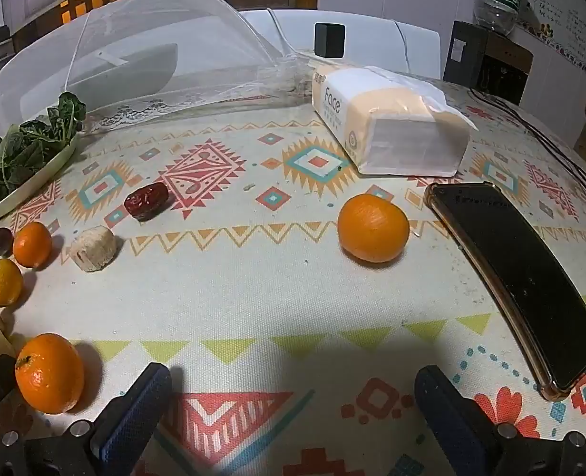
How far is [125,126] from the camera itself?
11.83 inches

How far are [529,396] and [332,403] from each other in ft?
0.34

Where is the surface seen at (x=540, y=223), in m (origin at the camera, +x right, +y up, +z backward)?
(0.212, 0.023, -0.186)

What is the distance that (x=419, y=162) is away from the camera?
197 millimetres

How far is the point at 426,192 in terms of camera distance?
185mm

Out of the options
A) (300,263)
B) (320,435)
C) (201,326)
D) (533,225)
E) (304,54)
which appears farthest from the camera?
(304,54)

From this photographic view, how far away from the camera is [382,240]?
0.13 metres

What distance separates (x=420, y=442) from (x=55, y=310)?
19.9 centimetres

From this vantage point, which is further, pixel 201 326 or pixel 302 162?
pixel 302 162

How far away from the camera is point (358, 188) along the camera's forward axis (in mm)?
196

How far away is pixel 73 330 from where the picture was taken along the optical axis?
0.387 ft

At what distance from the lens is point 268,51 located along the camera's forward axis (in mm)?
275

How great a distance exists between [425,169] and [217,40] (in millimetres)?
271

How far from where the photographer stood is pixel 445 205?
0.17 metres

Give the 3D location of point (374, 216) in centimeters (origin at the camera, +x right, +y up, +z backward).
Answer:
(3.6, 1.0, -12.9)

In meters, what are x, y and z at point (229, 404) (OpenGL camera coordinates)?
(-0.025, -0.064, -0.098)

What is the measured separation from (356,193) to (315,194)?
0.091 feet

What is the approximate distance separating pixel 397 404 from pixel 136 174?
0.799 ft

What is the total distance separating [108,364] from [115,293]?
4.1cm

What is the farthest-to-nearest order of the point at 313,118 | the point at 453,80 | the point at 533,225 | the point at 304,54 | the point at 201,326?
the point at 453,80 > the point at 304,54 > the point at 313,118 > the point at 533,225 > the point at 201,326

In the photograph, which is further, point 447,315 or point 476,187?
point 476,187

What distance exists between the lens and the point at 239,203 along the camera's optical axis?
0.18 metres

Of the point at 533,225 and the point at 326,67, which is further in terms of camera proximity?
the point at 326,67
